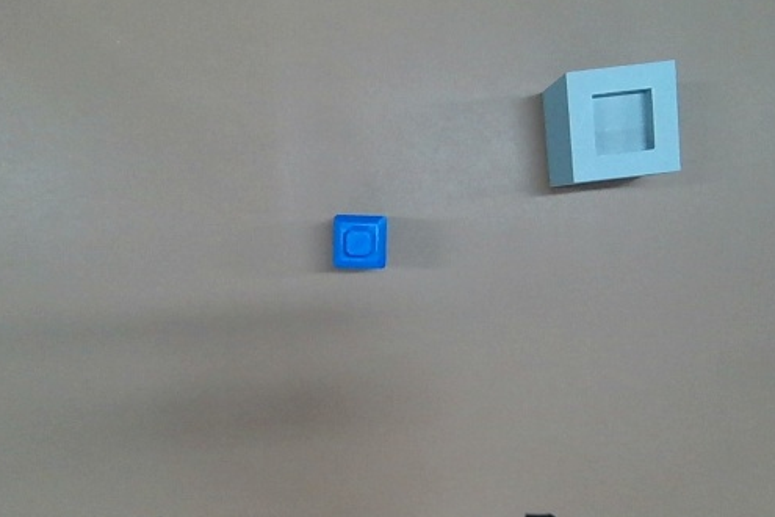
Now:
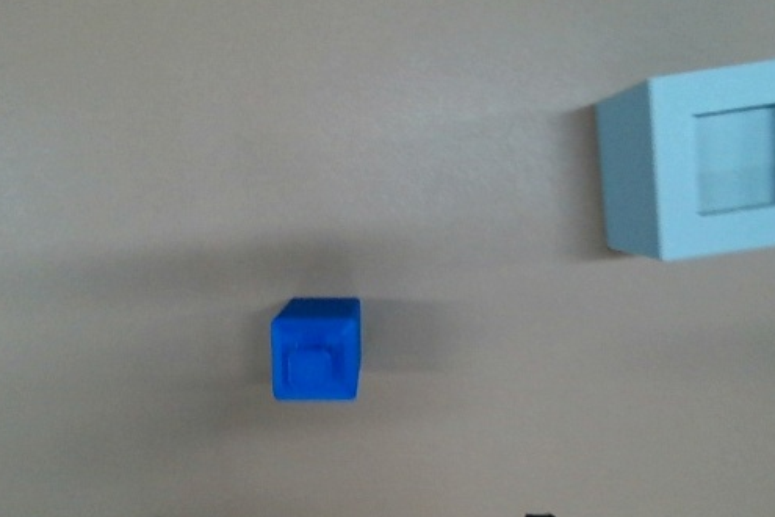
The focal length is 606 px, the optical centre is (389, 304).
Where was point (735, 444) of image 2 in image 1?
[637, 323]
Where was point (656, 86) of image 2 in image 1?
[570, 77]
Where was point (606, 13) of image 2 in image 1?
[549, 36]
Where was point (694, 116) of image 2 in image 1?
[592, 96]
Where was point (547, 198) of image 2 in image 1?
[510, 153]
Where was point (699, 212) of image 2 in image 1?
[596, 154]
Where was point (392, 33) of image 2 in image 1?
[413, 45]
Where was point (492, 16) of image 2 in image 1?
[477, 36]
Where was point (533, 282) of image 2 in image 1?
[501, 209]
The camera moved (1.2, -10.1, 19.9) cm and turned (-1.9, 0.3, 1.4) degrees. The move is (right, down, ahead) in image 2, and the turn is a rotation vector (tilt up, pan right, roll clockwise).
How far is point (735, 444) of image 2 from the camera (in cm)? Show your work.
In image 1: (637, 323)
Lens distortion: small
Corrected for the turn = (637, 323) rotated by (1.9, -0.3, -1.4) degrees = (633, 297)
Shift in y = 297 - 444 = -147 px
Pixels from centre = 297 - 304 = -7 px
Depth = (focal length * move down - pixels from centre * move ahead) / shift = (606 * (-10.1) - (-7) * 19.9) / (-147) = (-6120.6 - (-139.3)) / (-147) = -5981.3 / (-147) = 40.7 cm
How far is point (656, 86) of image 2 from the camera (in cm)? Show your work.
In image 1: (570, 77)
Lens distortion: small
Corrected for the turn = (570, 77) rotated by (1.9, -0.3, -1.4) degrees = (563, 50)
Shift in x = 563 - 656 = -93 px
Pixels from centre = 563 - 389 = 174 px
Depth = (focal length * move right - pixels from centre * move ahead) / shift = (606 * 1.2 - 174 * 19.9) / (-93) = (727.2 - 3462.6) / (-93) = -2735.4 / (-93) = 29.4 cm
